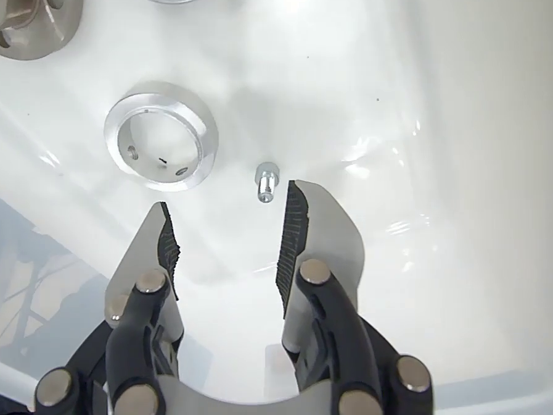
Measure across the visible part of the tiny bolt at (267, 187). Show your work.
Real size ≈ 2.1 cm
Edge pixels: (267, 162), (267, 202)
Size in the image = 202 - 162 = 40 px
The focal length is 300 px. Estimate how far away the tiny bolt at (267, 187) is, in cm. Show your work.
Depth = focal length * real size / size in the image = 300 * 2.1 / 40 = 15.8 cm
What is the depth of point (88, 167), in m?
0.158
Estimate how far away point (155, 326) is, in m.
0.076
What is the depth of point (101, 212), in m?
0.181
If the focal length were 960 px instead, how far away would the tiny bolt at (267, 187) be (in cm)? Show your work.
Depth = focal length * real size / size in the image = 960 * 2.1 / 40 = 50.4 cm
